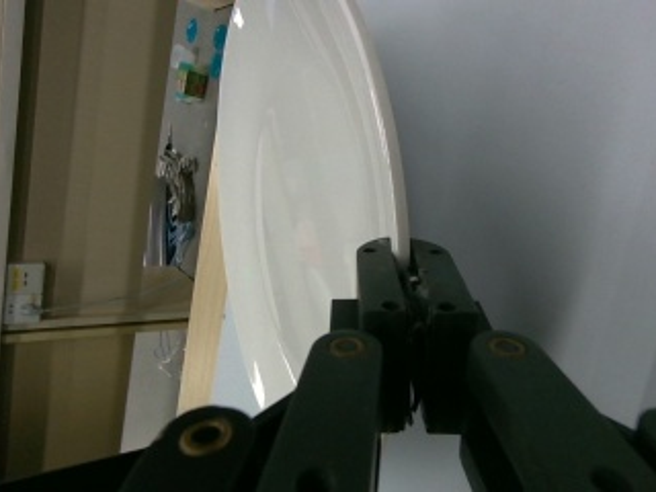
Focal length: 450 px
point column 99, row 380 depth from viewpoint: 136.3 centimeters
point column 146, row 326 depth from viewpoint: 142.5 centimeters
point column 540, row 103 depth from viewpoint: 13.3 centimeters
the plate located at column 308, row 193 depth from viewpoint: 20.7 centimeters
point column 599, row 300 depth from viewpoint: 11.8 centimeters
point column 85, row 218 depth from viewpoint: 128.5 centimeters
